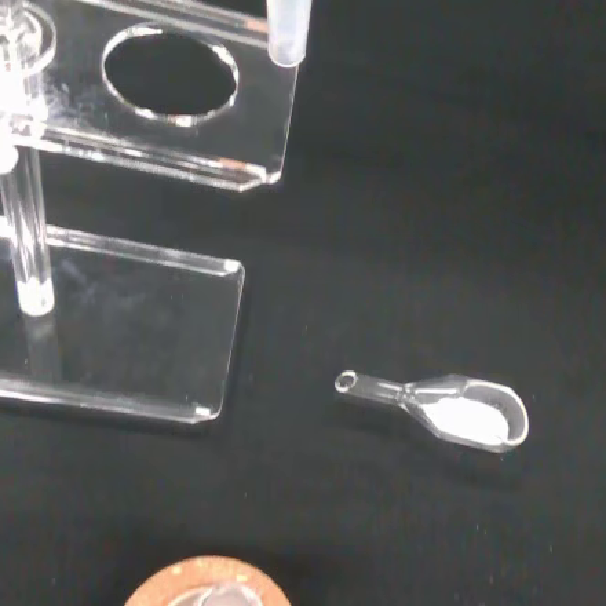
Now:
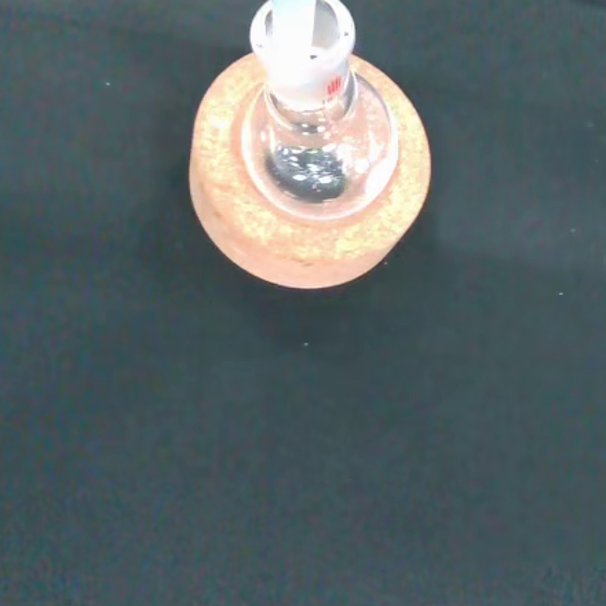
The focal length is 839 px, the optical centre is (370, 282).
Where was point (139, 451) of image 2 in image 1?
out of view
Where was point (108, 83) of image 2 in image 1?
[54, 579]
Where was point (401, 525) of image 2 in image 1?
out of view
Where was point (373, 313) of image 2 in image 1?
out of view
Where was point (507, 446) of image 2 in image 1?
out of view
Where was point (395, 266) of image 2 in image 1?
out of view
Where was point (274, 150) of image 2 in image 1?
out of view
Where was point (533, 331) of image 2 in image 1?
out of view
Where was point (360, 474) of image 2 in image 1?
out of view
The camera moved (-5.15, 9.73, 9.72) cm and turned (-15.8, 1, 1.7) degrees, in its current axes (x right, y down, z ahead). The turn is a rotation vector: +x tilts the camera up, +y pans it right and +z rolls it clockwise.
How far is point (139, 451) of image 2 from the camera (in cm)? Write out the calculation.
Match in image 1: out of view, so can't triangulate
Depth by eye ≈ 26.0 cm
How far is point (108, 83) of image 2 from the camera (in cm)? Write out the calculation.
Match in image 1: (54, 579)
Lens distortion: small
With the camera's turn undone = (54, 579) rotated by (15.8, -1, -1.7) degrees = (61, 346)
Parallax in y = 346 - 83 = 263 px
Pixels from centre = 346 - 282 = 64 px
Depth = (focal length · move down - pixels from centre · move ahead) / parallax = (839 · 9.73 - 64 · 9.72) / 263 = (8163.47 - 622.08) / 263 = 7541.39 / 263 = 28.7 cm
